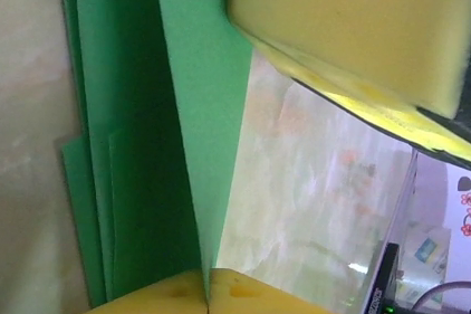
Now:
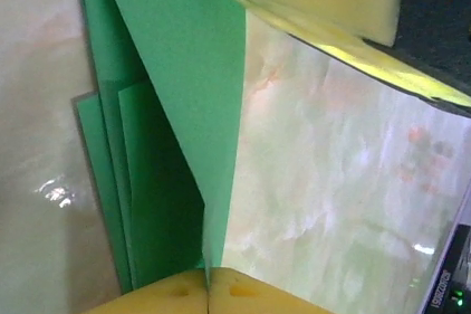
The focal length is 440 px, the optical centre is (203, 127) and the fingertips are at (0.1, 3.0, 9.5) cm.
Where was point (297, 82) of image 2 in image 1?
[257, 114]
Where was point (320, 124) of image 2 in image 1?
[276, 158]
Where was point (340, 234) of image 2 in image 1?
[291, 262]
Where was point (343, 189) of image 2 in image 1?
[294, 218]
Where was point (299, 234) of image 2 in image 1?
[256, 265]
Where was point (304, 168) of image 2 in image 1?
[261, 201]
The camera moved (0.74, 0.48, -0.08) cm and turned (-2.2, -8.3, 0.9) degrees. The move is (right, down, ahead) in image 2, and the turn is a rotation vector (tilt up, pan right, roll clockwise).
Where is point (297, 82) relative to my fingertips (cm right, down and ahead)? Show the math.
In image 1: (257, 114)
Lens distortion: small
Without the rotation = (257, 114) rotated by (2.2, 8.3, -0.9) degrees = (323, 95)
Disparity in x = 323 − 297 = 26 px
Pixels from centre = 323 − 203 = 120 px
Depth = (focal length × move right − pixels from centre × move ahead) ÷ disparity = (440 × 0.74 − 120 × (-0.08)) ÷ 26 = (325.6 − (-9.6)) ÷ 26 = 335.2 ÷ 26 = 12.9 cm
Right of the camera = (x − centre x) × depth ÷ focal length = (297 − 203) × 12.9 ÷ 440 = 2.8 cm
Down from the camera = (y − centre y) × depth ÷ focal length = (82 − 127) × 12.9 ÷ 440 = -1.3 cm
Offset = (right, down, depth) − fingertips = (2.8, -1.3, 12.9) − (0.1, 3.0, 9.5) = (2.7, -4.3, 3.4) cm
Would closing now pinch that exact spot? no
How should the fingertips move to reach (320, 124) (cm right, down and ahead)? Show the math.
In image 1: (276, 158)
Lens distortion: small
Without the rotation = (276, 158) rotated by (2.2, 8.3, -0.9) degrees = (344, 140)
Disparity in x = 344 − 320 = 24 px
Pixels from centre = 344 − 203 = 141 px
Depth = (focal length × move right − pixels from centre × move ahead) ÷ disparity = (440 × 0.74 − 141 × (-0.08)) ÷ 24 = (325.6 − (-11.28)) ÷ 24 = 336.88 ÷ 24 = 14.0 cm
Right of the camera = (x − centre x) × depth ÷ focal length = (320 − 203) × 14.0 ÷ 440 = 3.7 cm
Down from the camera = (y − centre y) × depth ÷ focal length = (124 − 127) × 14.0 ÷ 440 = -0.1 cm
Offset = (right, down, depth) − fingertips = (3.7, -0.1, 14.0) − (0.1, 3.0, 9.5) = (3.6, -3.1, 4.5) cm
Would closing now pinch that exact spot? no
